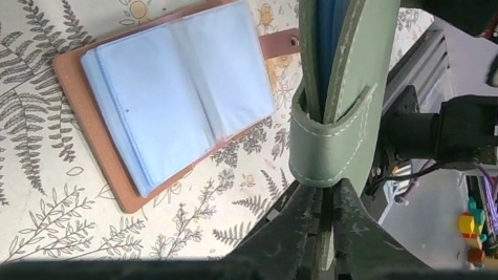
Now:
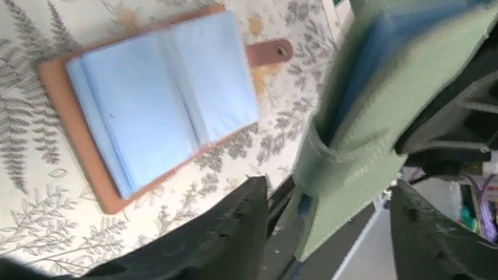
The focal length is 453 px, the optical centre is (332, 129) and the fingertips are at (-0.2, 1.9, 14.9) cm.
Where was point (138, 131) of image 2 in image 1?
[154, 126]
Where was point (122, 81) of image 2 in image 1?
[135, 73]
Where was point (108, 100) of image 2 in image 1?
[123, 93]
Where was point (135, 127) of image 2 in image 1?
[150, 121]
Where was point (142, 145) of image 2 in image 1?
[157, 140]
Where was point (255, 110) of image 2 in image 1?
[269, 103]
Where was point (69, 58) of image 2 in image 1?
[83, 50]
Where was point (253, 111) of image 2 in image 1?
[267, 104]
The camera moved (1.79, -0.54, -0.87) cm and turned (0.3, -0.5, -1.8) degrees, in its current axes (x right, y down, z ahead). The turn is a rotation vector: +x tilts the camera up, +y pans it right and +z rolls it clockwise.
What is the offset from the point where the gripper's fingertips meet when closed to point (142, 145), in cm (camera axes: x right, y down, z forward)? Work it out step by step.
In image 1: (157, 140)
Lens distortion: small, but the point shifts too little to triangulate reliably
Estimated depth ≈ 30.5 cm
Right of the camera = (x - centre x) × depth / focal length = (142 - 332) × 30.5 / 453 = -12.8 cm
Down from the camera = (y - centre y) × depth / focal length = (145 - 129) × 30.5 / 453 = 1.1 cm
Offset = (right, down, depth) - fingertips = (-12.8, 1.1, 30.5) - (-0.2, 1.9, 14.9) = (-12.6, -0.8, 15.6) cm
Would the fingertips close on that exact spot? no
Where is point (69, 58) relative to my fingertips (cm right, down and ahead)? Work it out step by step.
In image 1: (83, 50)
Lens distortion: small
With the camera's turn undone = (83, 50) rotated by (-0.3, 0.5, 1.8) degrees = (91, 45)
Parallax in x = 91 - 69 = 22 px
Pixels from centre = 91 - 332 = -241 px
Depth = (focal length × move right - pixels from centre × move ahead) / parallax = (453 × 1.79 - (-241) × (-0.87)) / 22 = (810.87 - 209.67) / 22 = 601.2 / 22 = 27.3 cm
Right of the camera ≈ -16.0 cm
Down from the camera ≈ -4.4 cm
Offset = (right, down, depth) - fingertips = (-16.0, -4.4, 27.3) - (-0.2, 1.9, 14.9) = (-15.8, -6.3, 12.4) cm
Would the fingertips close on that exact spot? no
